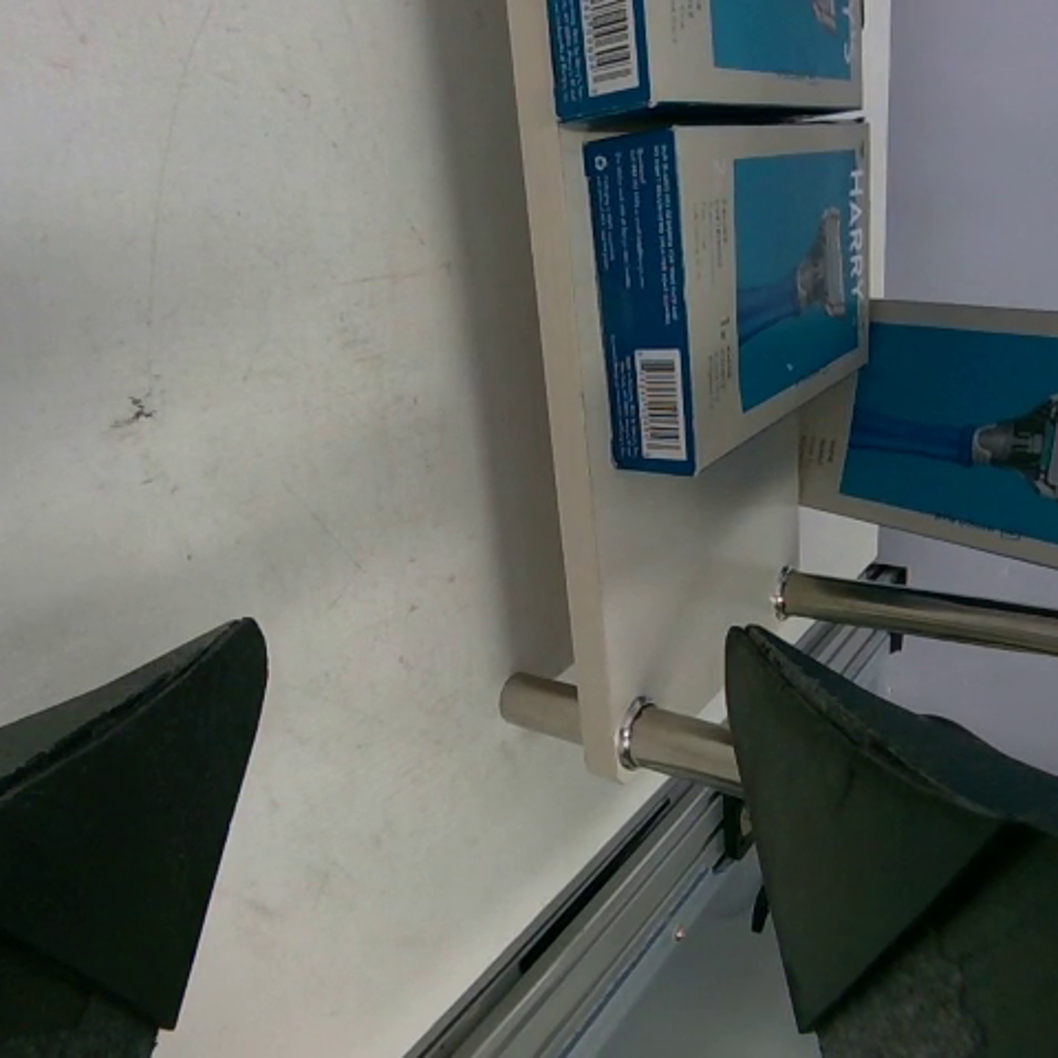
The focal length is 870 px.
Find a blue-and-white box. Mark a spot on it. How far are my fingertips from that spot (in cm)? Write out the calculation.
Where the fingertips would meet: pixel (497, 639), depth ≈ 14.9 cm
Blue-and-white box: pixel (730, 230), depth ≈ 30.0 cm
Ahead = object depth - fingertip depth = 30.0 - 14.9 = 15.1 cm
Right of the fingertips ≈ 7.6 cm
Down from the fingertips ≈ -12.4 cm
Straight-line distance = √(ahead² + right² + down²) = √(15.1² + 7.6² + (-12.4)²) = 21.0 cm
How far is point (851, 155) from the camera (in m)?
0.386
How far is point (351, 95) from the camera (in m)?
0.285
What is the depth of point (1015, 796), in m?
0.076
